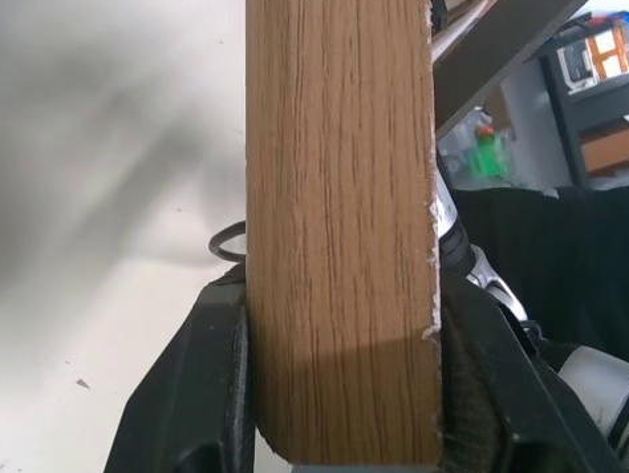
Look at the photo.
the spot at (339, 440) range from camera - 76 mm
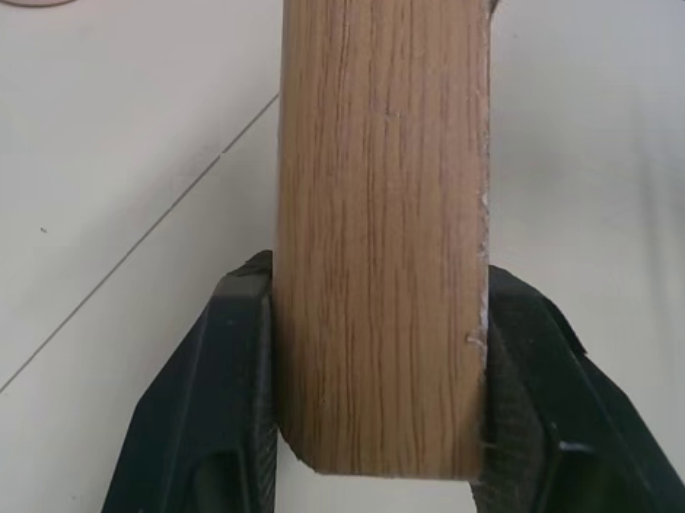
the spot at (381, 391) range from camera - 77 mm
